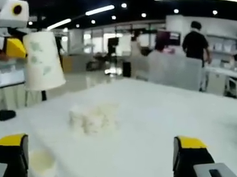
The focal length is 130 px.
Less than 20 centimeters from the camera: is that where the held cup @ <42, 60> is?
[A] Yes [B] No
[A] Yes
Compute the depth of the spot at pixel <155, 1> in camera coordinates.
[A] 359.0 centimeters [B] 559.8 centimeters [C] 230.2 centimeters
[A] 359.0 centimeters
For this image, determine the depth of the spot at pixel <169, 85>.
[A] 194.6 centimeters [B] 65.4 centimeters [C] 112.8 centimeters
[C] 112.8 centimeters
